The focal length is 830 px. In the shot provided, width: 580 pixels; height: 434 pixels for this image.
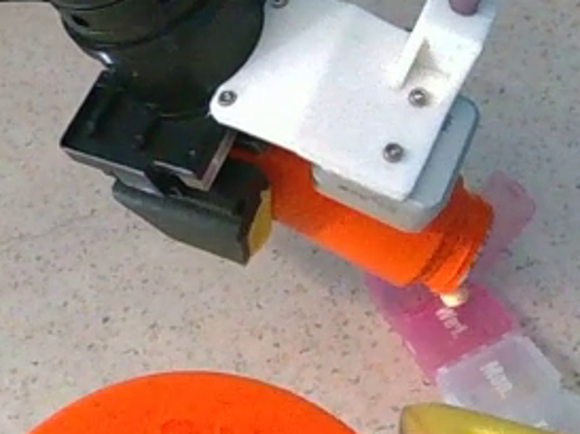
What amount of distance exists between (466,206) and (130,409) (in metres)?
0.26

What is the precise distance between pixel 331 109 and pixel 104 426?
184 millimetres

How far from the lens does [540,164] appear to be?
427mm

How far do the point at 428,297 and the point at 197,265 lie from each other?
12.4cm

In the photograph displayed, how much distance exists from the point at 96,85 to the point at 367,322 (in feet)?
0.55

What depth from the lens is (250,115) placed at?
260 millimetres

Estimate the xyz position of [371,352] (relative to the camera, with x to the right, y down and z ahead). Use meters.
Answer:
(0.034, 0.058, 0.375)

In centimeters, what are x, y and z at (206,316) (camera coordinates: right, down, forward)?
(-4.1, 4.8, 40.5)

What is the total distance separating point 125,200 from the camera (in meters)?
0.30

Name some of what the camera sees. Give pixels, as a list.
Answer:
- tipped bottle [369,229]

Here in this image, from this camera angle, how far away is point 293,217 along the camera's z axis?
0.33 metres

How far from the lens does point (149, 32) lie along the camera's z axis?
0.24 metres

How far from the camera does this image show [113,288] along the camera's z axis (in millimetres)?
428

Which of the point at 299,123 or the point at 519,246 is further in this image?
the point at 519,246

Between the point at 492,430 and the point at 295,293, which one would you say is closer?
the point at 492,430

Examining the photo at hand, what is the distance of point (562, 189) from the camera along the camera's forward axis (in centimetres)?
41.4

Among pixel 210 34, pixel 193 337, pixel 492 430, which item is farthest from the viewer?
pixel 193 337

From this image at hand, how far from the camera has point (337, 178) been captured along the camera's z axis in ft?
0.84
